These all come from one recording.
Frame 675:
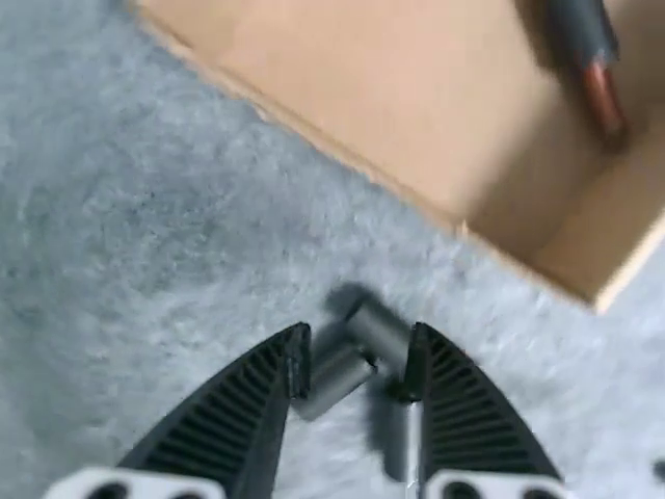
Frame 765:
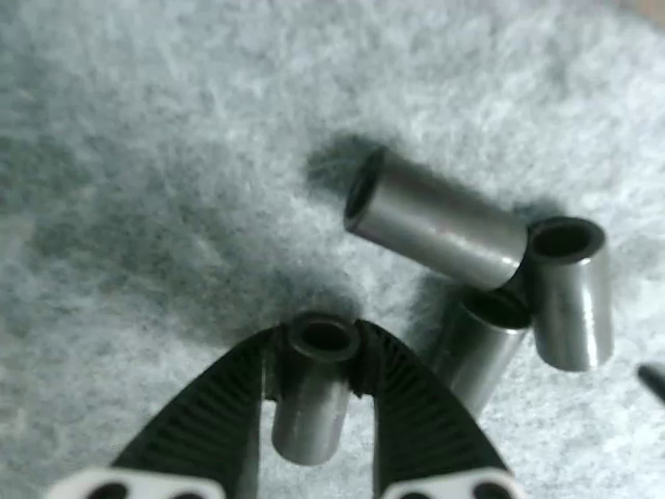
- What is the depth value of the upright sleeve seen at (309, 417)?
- It's roughly 0.11 m from the lens.
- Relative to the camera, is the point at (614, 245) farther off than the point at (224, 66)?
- yes
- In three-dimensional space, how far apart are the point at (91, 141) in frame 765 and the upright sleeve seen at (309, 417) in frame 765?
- 0.08 m or so.
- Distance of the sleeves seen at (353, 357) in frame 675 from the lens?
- I'd say 0.17 m.
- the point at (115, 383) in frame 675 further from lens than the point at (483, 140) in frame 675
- yes
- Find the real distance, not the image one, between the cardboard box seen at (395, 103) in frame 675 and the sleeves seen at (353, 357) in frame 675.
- Approximately 0.09 m.
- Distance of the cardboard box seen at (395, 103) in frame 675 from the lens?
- I'd estimate 0.17 m.
